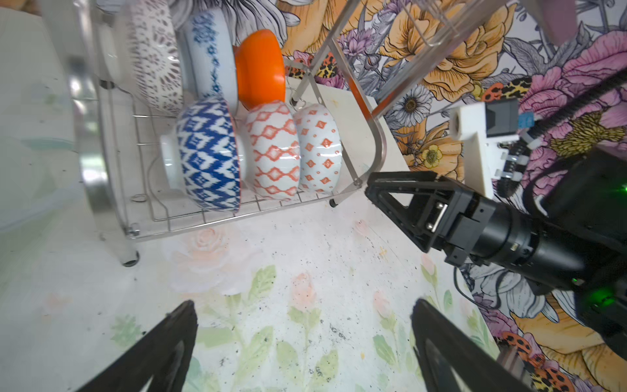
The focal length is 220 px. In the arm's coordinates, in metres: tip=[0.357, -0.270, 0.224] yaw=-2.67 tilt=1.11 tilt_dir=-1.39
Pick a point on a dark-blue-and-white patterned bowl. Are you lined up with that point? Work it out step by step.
Dark-blue-and-white patterned bowl: pixel (203, 168)
Spot straight below the gripper: (210, 331)
Gap right in the picture ~ -0.052 m
Gap up in the picture ~ 0.104 m
Picture right, in the arm's axes = (cos(yaw), sin(yaw)) = (cos(-2.67), sin(-2.67)) = (-0.891, -0.454)
Picture up, in the arm's axes = (-sin(yaw), cos(yaw)) = (0.454, -0.891)
Move = gap right * picture right + gap up * picture up = -0.052 * (-0.891, -0.454) + 0.104 * (0.454, -0.891) = (0.094, -0.069) m
Goal = tip + move = (0.357, -0.270) + (0.094, -0.069) = (0.451, -0.339) m
Distance to move = sqrt(0.094**2 + (-0.069)**2) = 0.117 m
Lined up (within 0.02 m)? 0.117 >= 0.02, so no
